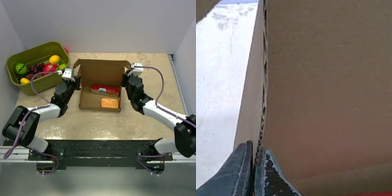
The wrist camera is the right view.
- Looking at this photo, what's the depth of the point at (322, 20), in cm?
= 15.8
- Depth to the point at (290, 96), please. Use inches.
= 7.5
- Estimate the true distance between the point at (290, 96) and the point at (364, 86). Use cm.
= 4.6
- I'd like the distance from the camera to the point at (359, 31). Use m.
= 0.171
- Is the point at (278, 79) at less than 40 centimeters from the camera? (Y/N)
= Y
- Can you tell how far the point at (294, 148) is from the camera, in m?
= 0.236
